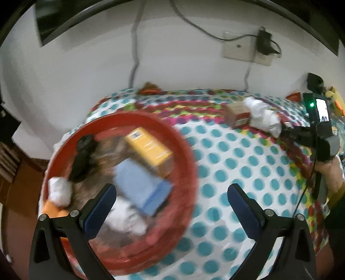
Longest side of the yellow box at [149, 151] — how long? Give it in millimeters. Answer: 97 millimeters
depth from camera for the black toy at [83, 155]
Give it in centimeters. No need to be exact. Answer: 23 centimeters
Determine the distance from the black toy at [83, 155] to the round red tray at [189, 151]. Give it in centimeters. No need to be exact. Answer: 22 centimeters
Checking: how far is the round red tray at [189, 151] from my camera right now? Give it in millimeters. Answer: 209 millimeters
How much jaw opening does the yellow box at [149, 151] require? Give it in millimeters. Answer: 39 millimeters
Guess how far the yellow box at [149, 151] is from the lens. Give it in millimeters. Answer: 199 millimeters
